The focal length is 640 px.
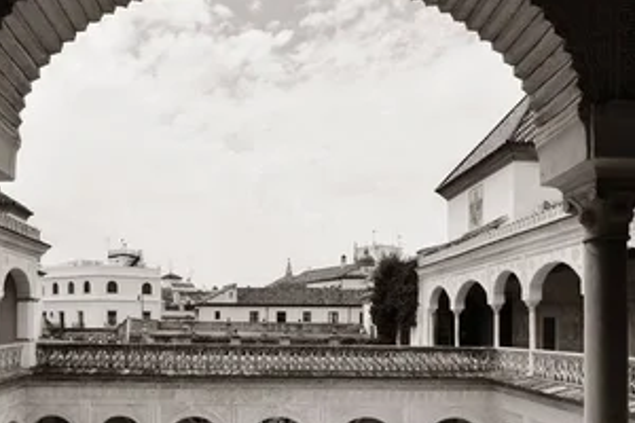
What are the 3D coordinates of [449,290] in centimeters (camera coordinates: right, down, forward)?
(423, 264, 2085)

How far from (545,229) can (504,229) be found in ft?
6.06

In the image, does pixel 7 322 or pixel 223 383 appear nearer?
pixel 223 383

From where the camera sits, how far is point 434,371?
16.5 metres

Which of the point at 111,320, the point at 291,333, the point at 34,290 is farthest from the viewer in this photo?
the point at 111,320

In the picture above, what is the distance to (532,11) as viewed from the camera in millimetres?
2892

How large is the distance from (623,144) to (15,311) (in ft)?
66.7

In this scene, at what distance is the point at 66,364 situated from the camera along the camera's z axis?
15848 mm

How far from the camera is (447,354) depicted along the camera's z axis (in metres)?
16.8

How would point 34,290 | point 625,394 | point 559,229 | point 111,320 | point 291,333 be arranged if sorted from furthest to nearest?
point 111,320 → point 291,333 → point 34,290 → point 559,229 → point 625,394

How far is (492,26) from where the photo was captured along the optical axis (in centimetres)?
313

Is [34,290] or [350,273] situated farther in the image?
[350,273]

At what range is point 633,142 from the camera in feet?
9.15

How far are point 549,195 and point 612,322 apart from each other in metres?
20.1

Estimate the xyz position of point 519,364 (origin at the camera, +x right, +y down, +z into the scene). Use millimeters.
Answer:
(4926, 3808, 15730)

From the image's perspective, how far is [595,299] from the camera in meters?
2.88

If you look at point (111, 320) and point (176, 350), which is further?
point (111, 320)

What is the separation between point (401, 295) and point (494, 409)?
45.1 feet

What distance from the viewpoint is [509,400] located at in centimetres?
1526

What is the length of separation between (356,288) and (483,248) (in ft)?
139

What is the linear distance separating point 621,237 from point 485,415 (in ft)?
47.4

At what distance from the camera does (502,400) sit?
15.6 metres

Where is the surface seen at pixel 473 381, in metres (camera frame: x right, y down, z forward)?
(3.95, 4.39, 16.25)
